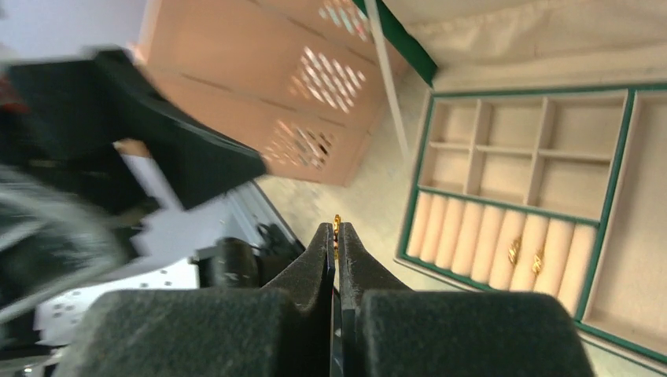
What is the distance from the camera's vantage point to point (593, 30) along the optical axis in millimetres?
208

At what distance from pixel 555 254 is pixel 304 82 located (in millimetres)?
276

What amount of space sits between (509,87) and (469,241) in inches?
4.97

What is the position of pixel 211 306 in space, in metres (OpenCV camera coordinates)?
(-0.012, 0.011, 0.033)

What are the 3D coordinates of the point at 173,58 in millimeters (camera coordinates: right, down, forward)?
(-138, -112, 281)

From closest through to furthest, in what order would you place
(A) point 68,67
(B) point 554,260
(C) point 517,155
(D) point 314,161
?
(A) point 68,67 → (B) point 554,260 → (C) point 517,155 → (D) point 314,161

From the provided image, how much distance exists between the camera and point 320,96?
0.380 metres

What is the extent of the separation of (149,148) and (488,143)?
0.253 meters

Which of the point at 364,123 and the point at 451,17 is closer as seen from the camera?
the point at 451,17

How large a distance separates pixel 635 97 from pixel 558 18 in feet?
0.223

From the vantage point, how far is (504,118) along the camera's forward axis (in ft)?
0.918

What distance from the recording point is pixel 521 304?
3.3 cm

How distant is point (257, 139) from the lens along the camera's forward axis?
1.195 feet

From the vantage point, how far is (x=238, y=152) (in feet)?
0.537

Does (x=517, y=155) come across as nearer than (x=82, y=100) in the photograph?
No

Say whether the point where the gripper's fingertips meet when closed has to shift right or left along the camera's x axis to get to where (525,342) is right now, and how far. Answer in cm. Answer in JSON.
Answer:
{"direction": "right", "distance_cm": 1.9}

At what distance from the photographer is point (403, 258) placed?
1.061 feet

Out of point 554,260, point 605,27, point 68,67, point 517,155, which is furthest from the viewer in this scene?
point 517,155

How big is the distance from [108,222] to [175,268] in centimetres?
29.8

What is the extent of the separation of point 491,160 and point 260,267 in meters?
0.342

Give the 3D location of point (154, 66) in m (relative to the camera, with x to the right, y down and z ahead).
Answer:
(-0.151, -0.104, 0.276)

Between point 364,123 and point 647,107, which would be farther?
point 364,123

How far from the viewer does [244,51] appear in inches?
12.17

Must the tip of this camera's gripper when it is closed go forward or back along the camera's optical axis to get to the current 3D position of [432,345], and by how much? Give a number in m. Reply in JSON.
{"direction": "back", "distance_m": 0.119}

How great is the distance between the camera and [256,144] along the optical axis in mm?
366

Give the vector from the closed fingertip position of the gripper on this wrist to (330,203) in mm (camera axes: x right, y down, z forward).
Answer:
(-12, -2, 352)

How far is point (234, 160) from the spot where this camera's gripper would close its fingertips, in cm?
6.1
